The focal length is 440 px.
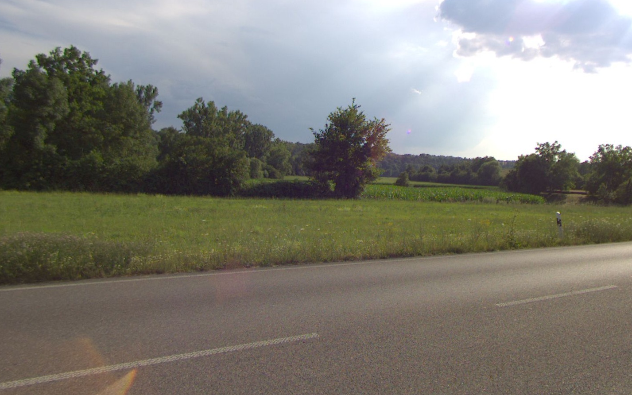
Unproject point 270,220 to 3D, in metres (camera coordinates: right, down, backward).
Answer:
(-1.56, 0.77, -15.32)

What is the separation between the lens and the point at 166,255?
8166 millimetres

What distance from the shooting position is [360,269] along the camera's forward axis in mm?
8080

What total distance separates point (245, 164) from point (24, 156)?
1760cm

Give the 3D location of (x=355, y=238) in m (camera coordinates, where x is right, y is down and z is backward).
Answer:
(0.99, 0.99, -10.82)

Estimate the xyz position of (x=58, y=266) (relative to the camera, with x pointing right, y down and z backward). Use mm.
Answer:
(-4140, 1070, -7162)

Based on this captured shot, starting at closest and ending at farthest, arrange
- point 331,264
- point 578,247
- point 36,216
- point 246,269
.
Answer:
1. point 246,269
2. point 331,264
3. point 578,247
4. point 36,216

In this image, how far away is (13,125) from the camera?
1385 inches

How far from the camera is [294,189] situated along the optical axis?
40.7 metres

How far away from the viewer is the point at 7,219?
12.8 meters

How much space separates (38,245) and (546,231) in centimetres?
1445

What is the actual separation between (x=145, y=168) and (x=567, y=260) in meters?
35.0

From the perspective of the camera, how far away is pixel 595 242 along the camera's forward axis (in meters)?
13.9

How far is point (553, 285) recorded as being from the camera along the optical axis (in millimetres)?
7130

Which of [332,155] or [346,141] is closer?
[346,141]

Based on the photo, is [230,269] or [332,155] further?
[332,155]

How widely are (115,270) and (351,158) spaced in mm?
37170

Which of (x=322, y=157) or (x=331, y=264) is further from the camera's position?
(x=322, y=157)

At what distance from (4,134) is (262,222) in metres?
32.0

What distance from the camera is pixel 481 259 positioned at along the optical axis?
9.68 meters

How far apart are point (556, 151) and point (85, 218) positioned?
78.3 metres

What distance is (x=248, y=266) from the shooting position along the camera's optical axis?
8.24 m

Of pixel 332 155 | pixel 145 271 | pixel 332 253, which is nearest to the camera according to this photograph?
pixel 145 271
